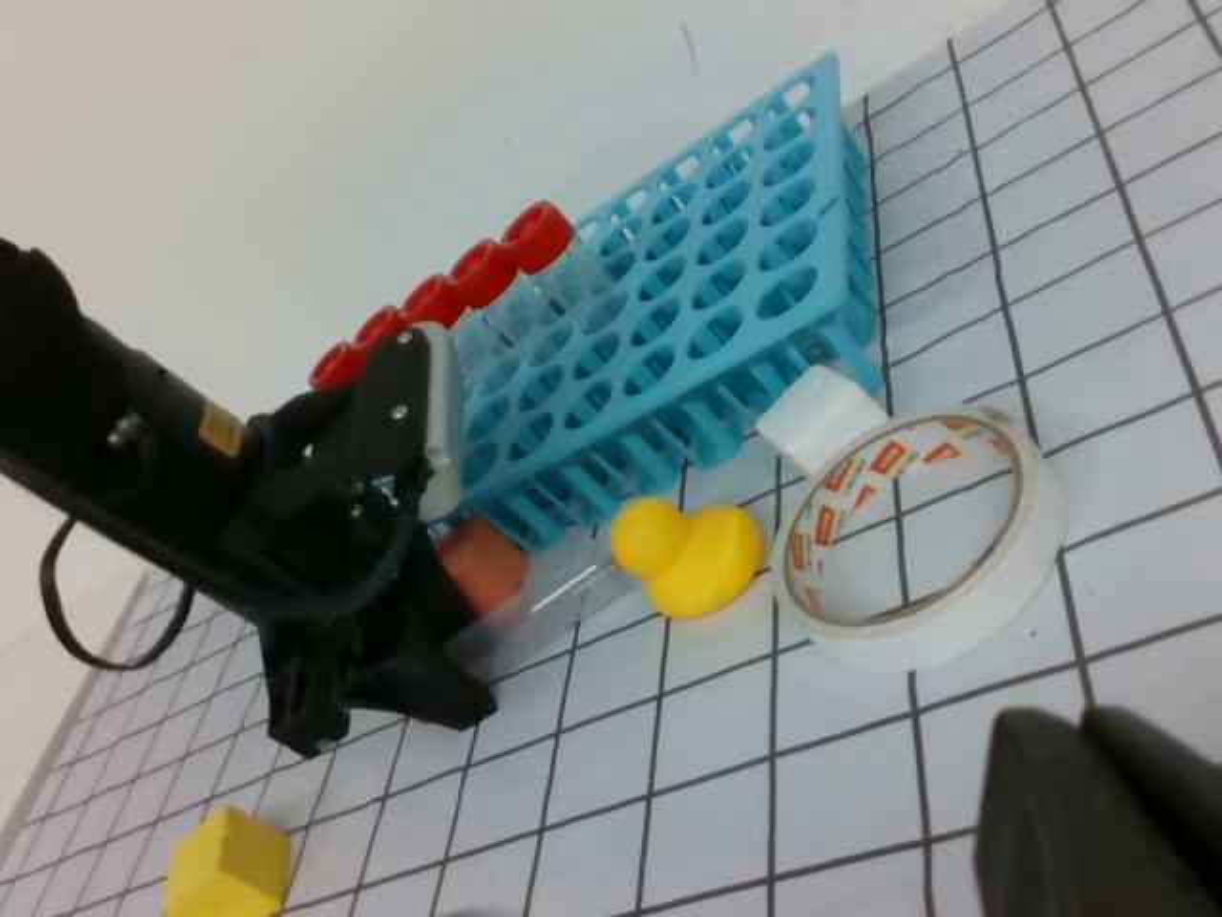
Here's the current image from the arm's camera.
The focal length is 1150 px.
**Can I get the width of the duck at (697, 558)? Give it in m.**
0.047 m

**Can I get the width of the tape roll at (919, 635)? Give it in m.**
0.080 m

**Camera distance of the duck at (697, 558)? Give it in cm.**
36.8 cm

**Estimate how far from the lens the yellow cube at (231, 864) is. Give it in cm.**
42.5 cm

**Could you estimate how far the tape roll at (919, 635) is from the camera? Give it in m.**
0.307 m

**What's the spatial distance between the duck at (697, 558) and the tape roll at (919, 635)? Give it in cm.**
8.2 cm

